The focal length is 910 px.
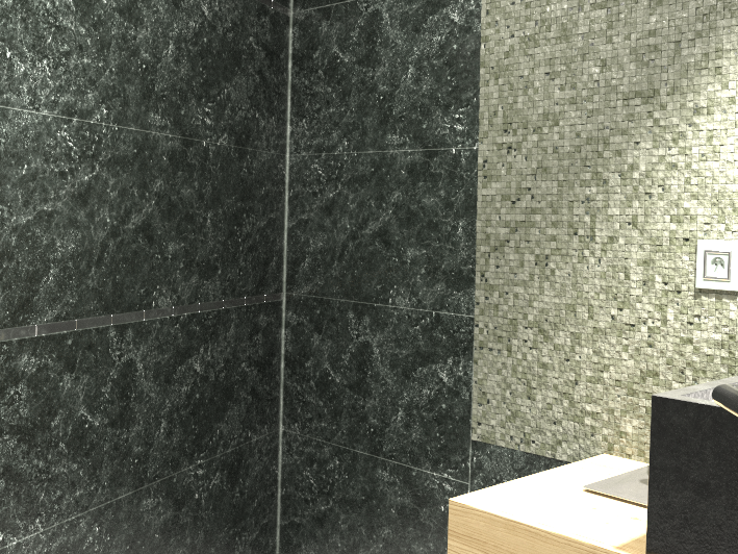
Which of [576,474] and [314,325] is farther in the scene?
[314,325]

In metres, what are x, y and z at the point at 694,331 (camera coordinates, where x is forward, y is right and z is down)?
(2.33, 0.86, 0.15)

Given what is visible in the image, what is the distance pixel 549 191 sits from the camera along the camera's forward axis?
8.85 feet

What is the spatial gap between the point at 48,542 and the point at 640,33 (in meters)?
2.12

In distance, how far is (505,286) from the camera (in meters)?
2.84

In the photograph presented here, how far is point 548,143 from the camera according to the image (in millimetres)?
2696

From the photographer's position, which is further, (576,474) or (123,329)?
(123,329)

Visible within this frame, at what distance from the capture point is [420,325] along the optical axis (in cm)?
314

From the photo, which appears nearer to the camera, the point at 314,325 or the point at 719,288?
the point at 719,288

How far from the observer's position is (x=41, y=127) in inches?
97.6

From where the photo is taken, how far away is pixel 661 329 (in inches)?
95.0

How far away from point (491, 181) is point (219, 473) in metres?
1.44

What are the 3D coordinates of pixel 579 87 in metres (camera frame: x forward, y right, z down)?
(2.60, 0.62, -0.55)

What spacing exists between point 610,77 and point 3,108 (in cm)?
159

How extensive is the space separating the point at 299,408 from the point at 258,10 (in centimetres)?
153

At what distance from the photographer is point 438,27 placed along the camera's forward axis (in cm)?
304

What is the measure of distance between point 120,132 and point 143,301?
516mm

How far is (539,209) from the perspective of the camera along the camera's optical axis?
8.95 feet

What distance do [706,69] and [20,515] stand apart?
2.12m

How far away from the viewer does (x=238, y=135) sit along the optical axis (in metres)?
3.36

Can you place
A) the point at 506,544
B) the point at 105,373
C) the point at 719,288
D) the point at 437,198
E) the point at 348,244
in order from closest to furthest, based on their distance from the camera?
the point at 506,544
the point at 719,288
the point at 105,373
the point at 437,198
the point at 348,244

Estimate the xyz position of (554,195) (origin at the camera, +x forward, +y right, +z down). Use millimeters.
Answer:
(2684, 556, -245)

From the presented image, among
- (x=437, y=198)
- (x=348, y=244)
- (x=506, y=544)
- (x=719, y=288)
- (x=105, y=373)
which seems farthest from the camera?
(x=348, y=244)
